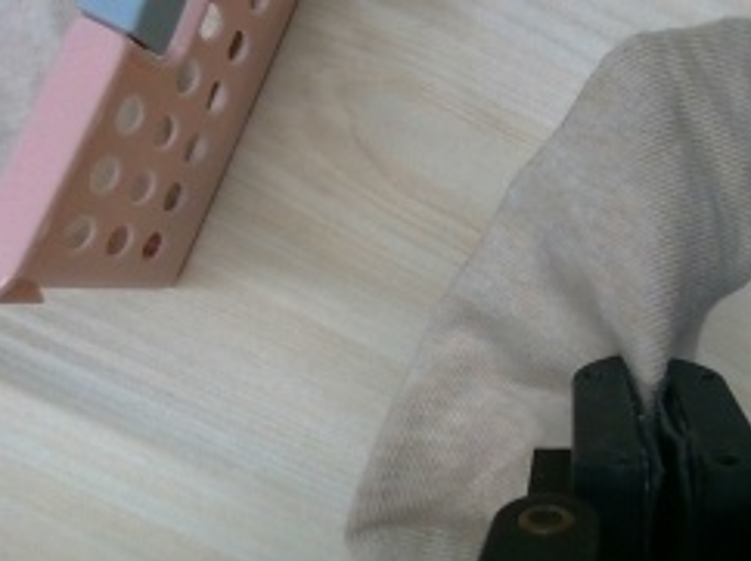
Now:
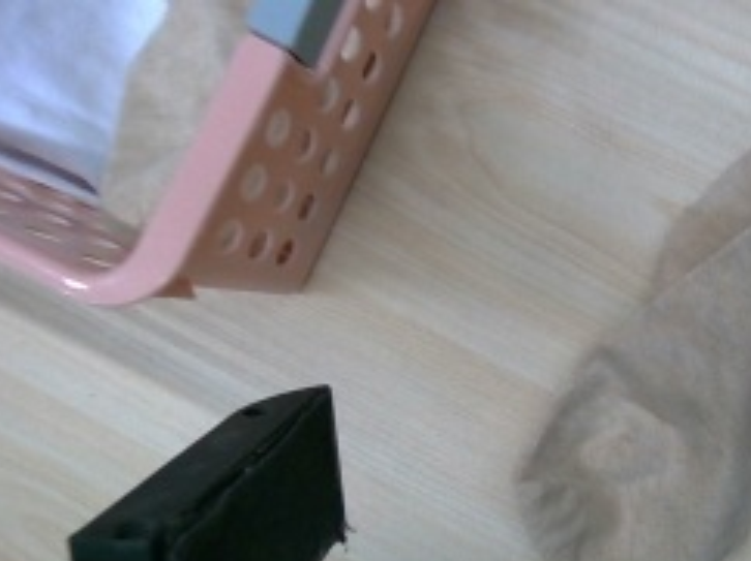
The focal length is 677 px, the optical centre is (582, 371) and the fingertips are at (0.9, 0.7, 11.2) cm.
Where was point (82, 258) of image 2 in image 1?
out of view
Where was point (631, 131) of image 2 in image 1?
[520, 118]
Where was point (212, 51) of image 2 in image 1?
[47, 24]
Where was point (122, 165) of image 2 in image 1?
out of view
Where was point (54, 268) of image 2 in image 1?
out of view
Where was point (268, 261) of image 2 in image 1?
[131, 256]
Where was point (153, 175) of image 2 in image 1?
out of view
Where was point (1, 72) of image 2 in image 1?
out of view
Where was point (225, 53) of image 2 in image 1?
[61, 28]
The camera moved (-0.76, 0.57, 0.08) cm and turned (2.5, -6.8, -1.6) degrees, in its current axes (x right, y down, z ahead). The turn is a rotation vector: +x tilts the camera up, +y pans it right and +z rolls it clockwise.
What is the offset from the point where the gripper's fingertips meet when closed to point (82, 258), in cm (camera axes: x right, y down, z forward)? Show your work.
Same point in image 1: out of view, so can't triangulate
Estimated depth ≈ 15.2 cm
Right of the camera ≈ -11.4 cm
Down from the camera ≈ -2.6 cm
From the fingertips = (right, down, depth) - fingertips = (-11.4, -2.6, 15.2) - (0.9, 0.7, 11.2) = (-12.3, -3.3, 4.0) cm
Between the fingers? no
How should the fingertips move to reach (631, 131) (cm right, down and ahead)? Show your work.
Same point in image 1: (520, 118)
Lens distortion: small
Corrected for the turn = (520, 118) rotated by (-2.5, 6.8, 1.6) degrees = (607, 151)
Shift in x = 607 - 631 = -24 px
Pixels from centre = 607 - 582 = 25 px
Depth = (focal length × move right - pixels from centre × move ahead) / shift = (677 × (-0.76) - 25 × 0.08) / (-24) = (-514.52 - 2) / (-24) = -516.52 / (-24) = 21.5 cm
Right of the camera = (x - centre x) × depth / focal length = (631 - 582) × 21.5 / 677 = 1.6 cm
Down from the camera = (y - centre y) × depth / focal length = (131 - 371) × 21.5 / 677 = -7.6 cm
From the fingertips = (right, down, depth) - fingertips = (1.6, -7.6, 21.5) - (0.9, 0.7, 11.2) = (0.7, -8.3, 10.3) cm
Between the fingers? no
